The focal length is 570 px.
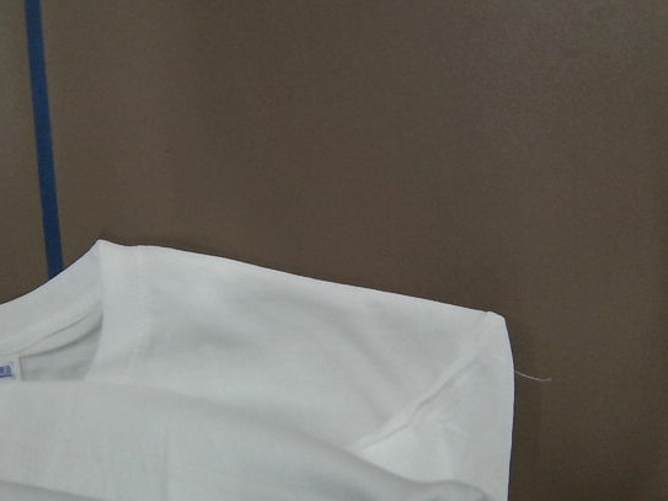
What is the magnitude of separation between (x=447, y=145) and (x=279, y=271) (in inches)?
3.92

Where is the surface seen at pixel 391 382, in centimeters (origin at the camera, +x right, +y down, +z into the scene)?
(2.7, 6.1, 26.5)

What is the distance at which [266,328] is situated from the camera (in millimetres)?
280

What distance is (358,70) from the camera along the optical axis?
270mm

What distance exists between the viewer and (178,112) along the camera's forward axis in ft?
0.960

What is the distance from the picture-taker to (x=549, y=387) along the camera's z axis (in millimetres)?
251

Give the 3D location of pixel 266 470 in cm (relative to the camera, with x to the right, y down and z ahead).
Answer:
(-2.4, 7.9, 20.4)

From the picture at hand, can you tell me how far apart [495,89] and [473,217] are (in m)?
0.058

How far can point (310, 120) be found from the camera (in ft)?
0.906

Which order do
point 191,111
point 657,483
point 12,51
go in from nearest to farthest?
point 657,483, point 191,111, point 12,51

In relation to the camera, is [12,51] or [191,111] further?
[12,51]

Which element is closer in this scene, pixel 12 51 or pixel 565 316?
pixel 565 316

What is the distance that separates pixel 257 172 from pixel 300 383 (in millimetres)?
105

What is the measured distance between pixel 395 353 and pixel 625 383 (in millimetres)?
100

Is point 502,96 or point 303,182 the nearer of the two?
point 502,96

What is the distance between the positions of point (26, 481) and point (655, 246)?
0.286 meters

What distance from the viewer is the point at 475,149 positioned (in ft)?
0.845

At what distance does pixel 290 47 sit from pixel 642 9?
0.158m

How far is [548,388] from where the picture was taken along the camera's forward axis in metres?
0.251

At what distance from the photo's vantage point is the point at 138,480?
22.7cm

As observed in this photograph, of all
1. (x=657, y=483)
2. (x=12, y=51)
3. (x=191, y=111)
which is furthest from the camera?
(x=12, y=51)

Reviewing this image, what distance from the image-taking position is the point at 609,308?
0.245 m

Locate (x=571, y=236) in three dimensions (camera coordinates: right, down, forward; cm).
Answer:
(10.4, -0.6, 24.8)
